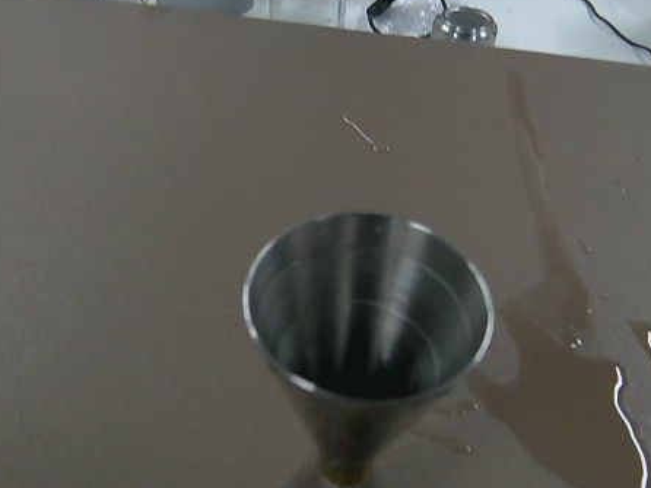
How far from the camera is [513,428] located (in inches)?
9.53

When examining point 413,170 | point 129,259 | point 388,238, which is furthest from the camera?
point 413,170

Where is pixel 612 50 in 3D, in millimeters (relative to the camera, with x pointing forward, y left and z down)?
(673, -286, -193)

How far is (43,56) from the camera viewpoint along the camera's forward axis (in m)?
0.399

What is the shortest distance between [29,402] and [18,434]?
0.012 m

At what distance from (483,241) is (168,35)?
0.246m

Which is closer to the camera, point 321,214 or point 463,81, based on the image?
point 321,214

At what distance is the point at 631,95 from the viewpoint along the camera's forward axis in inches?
16.13

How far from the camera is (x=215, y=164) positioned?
13.24 inches

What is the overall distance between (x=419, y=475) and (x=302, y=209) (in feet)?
0.442

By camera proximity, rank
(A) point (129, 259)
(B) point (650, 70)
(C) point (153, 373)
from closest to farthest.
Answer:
(C) point (153, 373)
(A) point (129, 259)
(B) point (650, 70)

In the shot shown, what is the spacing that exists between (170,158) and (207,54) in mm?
106

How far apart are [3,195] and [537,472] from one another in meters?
0.253

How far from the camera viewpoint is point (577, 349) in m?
0.269

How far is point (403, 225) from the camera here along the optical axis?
14.4 centimetres

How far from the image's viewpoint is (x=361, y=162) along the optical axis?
34.5 centimetres

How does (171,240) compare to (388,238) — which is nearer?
(388,238)

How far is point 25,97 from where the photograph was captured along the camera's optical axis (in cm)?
36.6

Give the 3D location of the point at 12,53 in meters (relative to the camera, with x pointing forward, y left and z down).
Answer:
(0.399, 0.187, -0.114)

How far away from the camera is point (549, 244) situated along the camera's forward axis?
31.1 centimetres

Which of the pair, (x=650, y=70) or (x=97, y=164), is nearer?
(x=97, y=164)

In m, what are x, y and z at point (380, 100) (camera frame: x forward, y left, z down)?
(0.389, -0.032, -0.083)

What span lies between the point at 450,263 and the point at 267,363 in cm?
4.2
